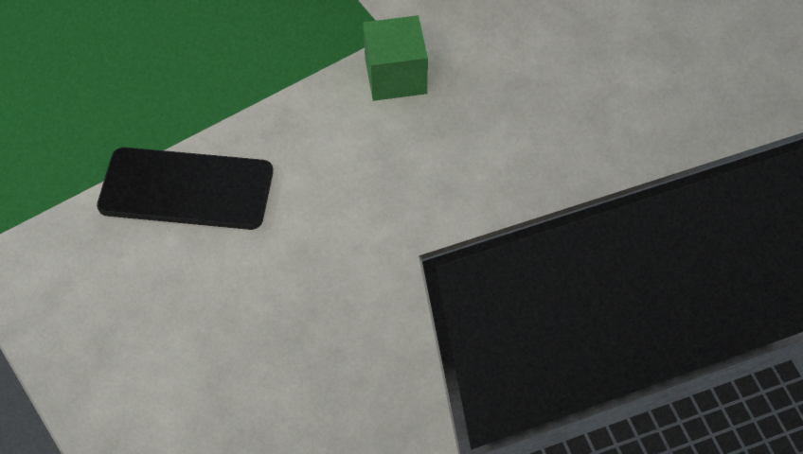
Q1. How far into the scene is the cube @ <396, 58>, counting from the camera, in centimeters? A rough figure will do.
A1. Around 105 cm.

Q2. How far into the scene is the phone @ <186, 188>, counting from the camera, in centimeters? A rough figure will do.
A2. Around 103 cm.

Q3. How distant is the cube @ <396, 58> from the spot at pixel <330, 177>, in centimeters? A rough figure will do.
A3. Around 13 cm.

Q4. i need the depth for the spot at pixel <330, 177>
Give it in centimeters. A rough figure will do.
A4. Around 104 cm.

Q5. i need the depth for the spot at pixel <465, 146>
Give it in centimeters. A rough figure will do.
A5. Around 106 cm.

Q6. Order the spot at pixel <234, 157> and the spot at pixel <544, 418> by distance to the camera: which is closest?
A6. The spot at pixel <544, 418>.

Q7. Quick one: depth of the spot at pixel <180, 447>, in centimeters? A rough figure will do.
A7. Around 91 cm.

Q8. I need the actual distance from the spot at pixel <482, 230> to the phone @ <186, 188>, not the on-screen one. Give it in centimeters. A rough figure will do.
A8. Around 28 cm.

